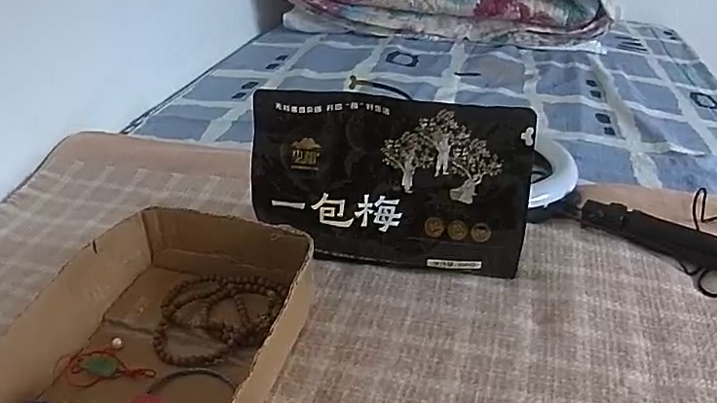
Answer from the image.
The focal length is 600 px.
If this photo were cut into a left photo and a right photo, which one, left or right, would the cardboard box at <107, 294> mostly fit into?
Answer: left
After a horizontal flip of this frame, like a selfie preview, where would the cardboard box at <107, 294> appear: left or right?
Answer: right
